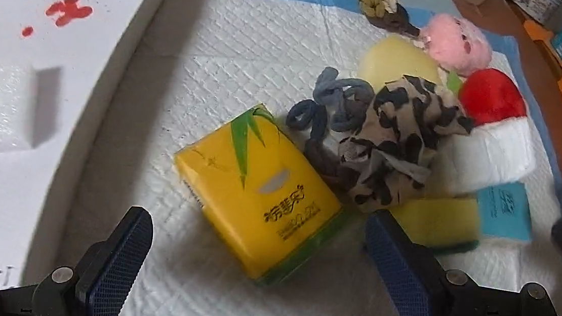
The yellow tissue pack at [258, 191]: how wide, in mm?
About 51 mm.
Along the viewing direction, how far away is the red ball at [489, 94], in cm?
About 19.2 cm.
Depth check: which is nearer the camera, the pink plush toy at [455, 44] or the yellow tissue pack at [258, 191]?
The yellow tissue pack.
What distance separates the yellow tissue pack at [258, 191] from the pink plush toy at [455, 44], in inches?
About 8.8 in.
